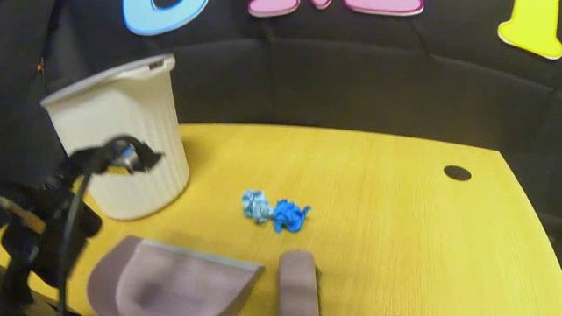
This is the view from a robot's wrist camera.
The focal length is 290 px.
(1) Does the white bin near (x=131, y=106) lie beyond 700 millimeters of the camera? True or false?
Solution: false
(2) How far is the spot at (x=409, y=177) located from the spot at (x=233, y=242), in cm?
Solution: 29.3 centimeters
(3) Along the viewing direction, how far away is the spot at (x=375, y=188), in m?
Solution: 0.399 meters
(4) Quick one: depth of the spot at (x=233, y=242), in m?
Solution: 0.327 meters
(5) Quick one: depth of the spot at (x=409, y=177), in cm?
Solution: 41.8 centimeters
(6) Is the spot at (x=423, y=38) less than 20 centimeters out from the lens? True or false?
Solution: false
